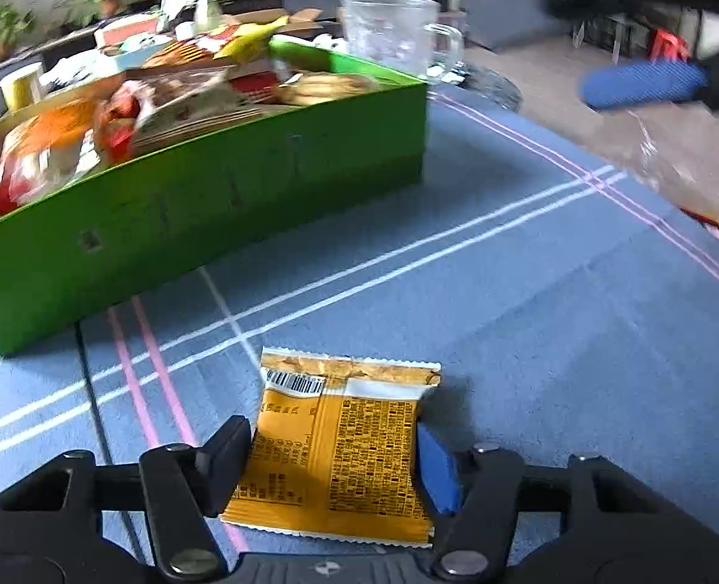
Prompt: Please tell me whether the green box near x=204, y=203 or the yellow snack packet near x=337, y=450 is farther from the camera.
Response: The green box

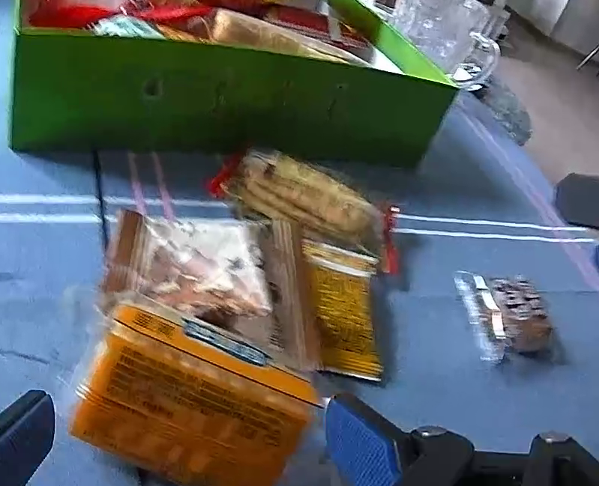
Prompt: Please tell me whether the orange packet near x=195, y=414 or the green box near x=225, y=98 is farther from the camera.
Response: The green box

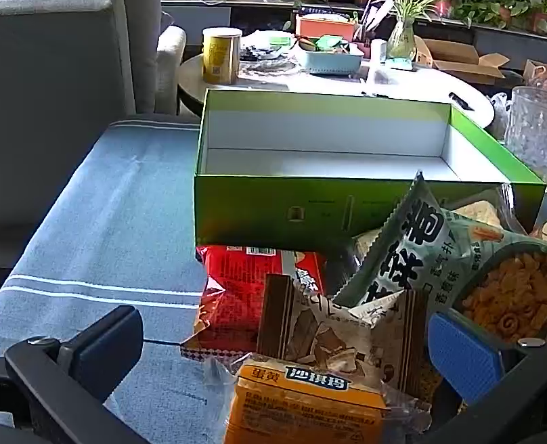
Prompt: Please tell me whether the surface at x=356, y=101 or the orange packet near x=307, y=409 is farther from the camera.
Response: The surface at x=356, y=101

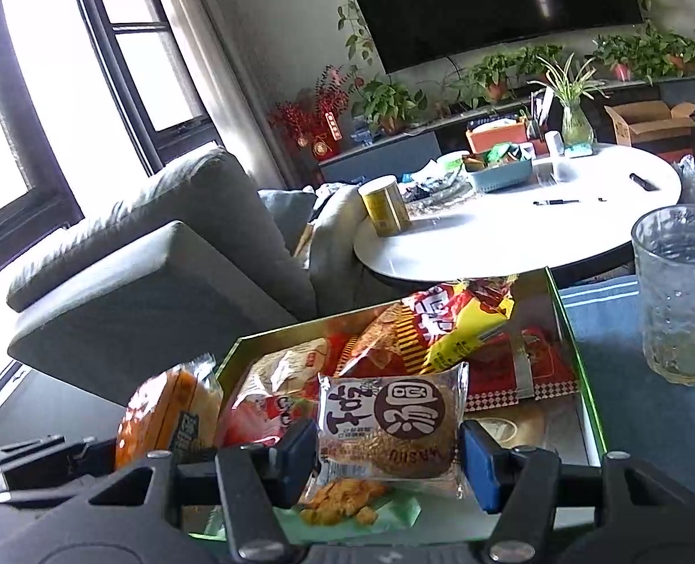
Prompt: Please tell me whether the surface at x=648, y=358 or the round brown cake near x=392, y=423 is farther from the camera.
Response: The surface at x=648, y=358

